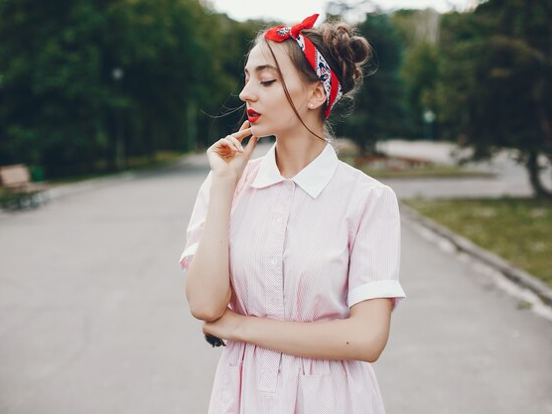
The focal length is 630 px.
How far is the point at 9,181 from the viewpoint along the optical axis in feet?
52.4

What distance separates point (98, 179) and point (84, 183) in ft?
7.49

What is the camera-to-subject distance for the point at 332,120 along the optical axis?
7.11 feet

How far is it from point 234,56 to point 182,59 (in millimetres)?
26519

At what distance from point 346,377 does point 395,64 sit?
33.5 m

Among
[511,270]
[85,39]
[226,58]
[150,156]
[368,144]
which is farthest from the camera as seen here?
[226,58]

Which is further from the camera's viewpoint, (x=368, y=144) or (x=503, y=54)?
(x=368, y=144)

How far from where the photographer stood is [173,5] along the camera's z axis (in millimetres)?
34531

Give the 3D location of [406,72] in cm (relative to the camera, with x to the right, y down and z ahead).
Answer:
(1605, -1648, 7713)

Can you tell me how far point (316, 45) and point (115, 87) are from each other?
3106 centimetres

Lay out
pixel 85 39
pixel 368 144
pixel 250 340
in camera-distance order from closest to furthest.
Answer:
1. pixel 250 340
2. pixel 85 39
3. pixel 368 144

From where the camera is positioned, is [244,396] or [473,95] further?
[473,95]

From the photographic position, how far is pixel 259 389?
1714 mm

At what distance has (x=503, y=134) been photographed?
1548 centimetres

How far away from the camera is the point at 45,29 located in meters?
27.1

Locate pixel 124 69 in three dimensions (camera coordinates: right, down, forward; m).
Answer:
(-7.97, -7.27, 33.03)

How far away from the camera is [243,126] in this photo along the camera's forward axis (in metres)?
1.87

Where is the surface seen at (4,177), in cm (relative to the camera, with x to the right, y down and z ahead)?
(-690, -76, 1595)

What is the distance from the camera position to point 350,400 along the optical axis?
5.64ft

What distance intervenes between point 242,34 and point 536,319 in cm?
6422

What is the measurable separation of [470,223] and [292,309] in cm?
1073

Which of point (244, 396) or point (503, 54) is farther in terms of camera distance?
point (503, 54)

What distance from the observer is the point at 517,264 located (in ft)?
25.9
